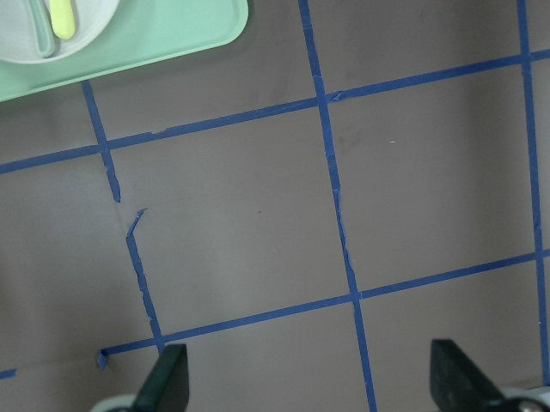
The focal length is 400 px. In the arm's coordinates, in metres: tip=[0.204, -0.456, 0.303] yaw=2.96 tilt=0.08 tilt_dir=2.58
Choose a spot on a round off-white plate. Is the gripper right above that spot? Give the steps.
Round off-white plate: at (92, 13)
Spot straight below the gripper: (270, 222)
Offset right in the picture ≈ -0.177 m
Offset up in the picture ≈ 0.225 m
Picture right, in the arm's axes = (cos(yaw), sin(yaw)) = (cos(2.96), sin(2.96)) = (-0.984, 0.181)
Picture up, in the arm's axes = (-sin(yaw), cos(yaw)) = (-0.181, -0.984)
Move = offset right × picture right + offset up × picture up = -0.177 × (-0.984, 0.181) + 0.225 × (-0.181, -0.984) = (0.133, -0.253) m
New position = tip + move = (0.204, -0.456) + (0.133, -0.253) = (0.337, -0.709) m
Length of the move = √(0.133² + (-0.253)²) = 0.286 m
Lined up (within 0.02 m)? 0.286 ≥ 0.02, so no
